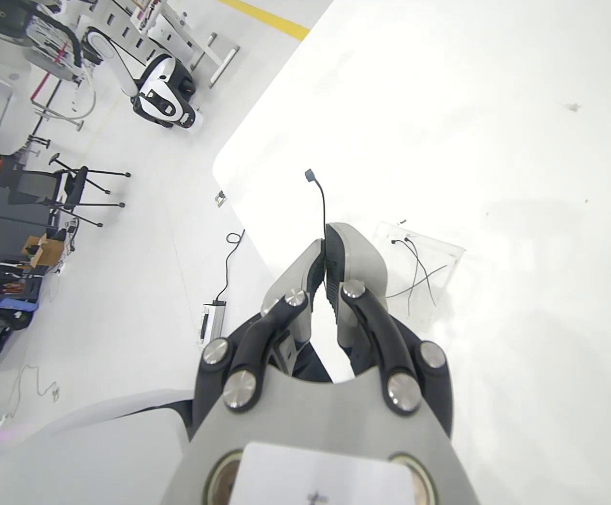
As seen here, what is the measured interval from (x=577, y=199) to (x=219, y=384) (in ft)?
1.055

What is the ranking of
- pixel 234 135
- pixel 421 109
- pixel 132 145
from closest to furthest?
pixel 421 109 < pixel 234 135 < pixel 132 145

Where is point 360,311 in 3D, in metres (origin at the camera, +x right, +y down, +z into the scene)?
(0.021, 0.022, 0.081)

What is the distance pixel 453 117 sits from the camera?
0.256 metres

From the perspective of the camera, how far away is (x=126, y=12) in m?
2.074

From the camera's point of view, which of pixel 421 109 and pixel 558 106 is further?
pixel 421 109

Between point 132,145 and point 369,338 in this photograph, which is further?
point 132,145

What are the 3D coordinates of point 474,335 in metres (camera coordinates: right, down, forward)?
(0.175, 0.085, 0.214)

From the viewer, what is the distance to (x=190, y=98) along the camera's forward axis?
7.696ft

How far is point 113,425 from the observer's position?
29.2cm

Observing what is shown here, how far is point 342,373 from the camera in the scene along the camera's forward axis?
0.285m

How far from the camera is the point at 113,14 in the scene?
6.804 ft

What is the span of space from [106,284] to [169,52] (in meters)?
2.532

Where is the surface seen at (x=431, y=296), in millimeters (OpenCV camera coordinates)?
(147, 50, 241)

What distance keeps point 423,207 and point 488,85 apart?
174 millimetres

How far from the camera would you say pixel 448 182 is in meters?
0.247

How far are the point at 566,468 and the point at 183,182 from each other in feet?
8.263

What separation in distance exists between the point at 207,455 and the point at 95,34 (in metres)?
3.400

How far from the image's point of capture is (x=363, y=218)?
30.5 centimetres

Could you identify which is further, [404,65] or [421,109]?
[404,65]

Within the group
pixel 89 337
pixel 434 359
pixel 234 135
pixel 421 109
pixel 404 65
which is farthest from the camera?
pixel 89 337

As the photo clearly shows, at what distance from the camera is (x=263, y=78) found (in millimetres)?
1715

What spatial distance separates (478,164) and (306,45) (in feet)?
1.507
